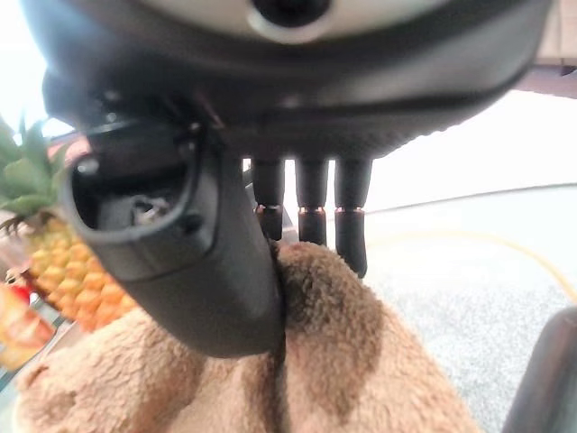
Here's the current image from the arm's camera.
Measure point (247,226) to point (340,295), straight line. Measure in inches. Estimated: 1.3 inches.
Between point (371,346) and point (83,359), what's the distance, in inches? Straight line: 3.1 inches.
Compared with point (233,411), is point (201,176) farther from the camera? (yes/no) no
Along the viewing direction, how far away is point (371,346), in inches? Somewhere near 2.9 inches.
